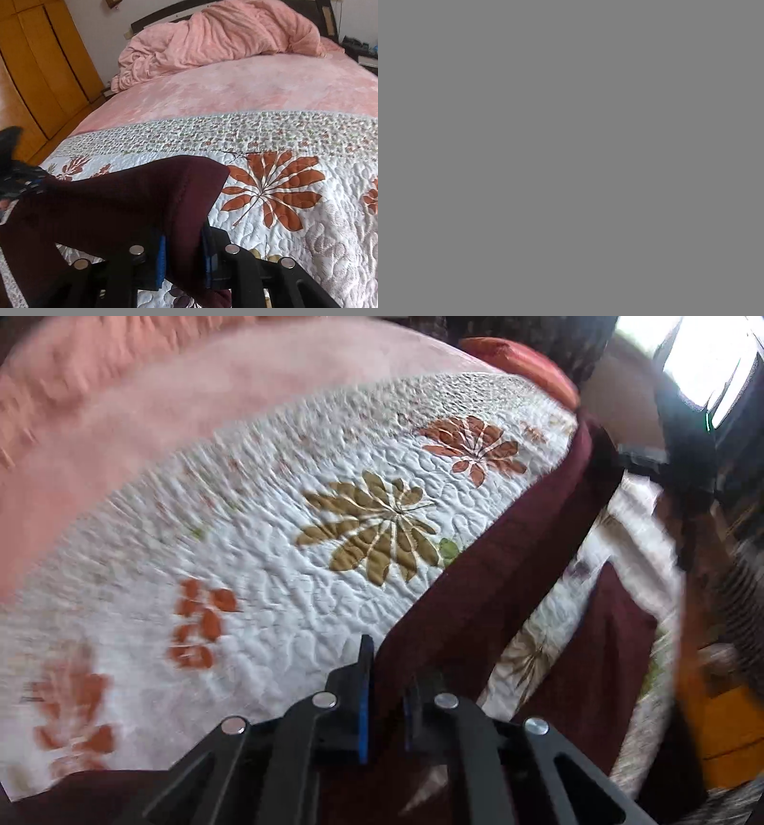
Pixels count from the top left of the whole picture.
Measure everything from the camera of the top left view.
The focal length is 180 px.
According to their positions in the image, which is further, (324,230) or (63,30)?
(63,30)

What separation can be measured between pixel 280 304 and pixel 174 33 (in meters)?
1.352

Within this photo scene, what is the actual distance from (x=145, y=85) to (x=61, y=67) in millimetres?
1535

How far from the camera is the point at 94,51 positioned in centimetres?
197.4

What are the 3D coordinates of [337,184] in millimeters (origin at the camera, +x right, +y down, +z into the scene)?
(214, 38, 196)

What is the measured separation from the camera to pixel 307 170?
23.9 cm

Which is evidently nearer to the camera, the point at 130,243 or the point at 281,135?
the point at 130,243

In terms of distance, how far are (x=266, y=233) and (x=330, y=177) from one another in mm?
128

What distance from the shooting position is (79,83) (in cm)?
195.0

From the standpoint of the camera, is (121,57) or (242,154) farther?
(121,57)

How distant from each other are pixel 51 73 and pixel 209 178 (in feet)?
7.858

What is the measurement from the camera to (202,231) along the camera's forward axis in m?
0.099

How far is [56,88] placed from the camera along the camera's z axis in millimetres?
1660

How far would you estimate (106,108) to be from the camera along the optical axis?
1.044 meters

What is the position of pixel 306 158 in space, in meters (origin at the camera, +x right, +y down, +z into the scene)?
(0.193, 0.005, 0.259)

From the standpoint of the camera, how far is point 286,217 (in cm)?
20.6

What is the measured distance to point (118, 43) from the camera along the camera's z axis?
6.014 feet

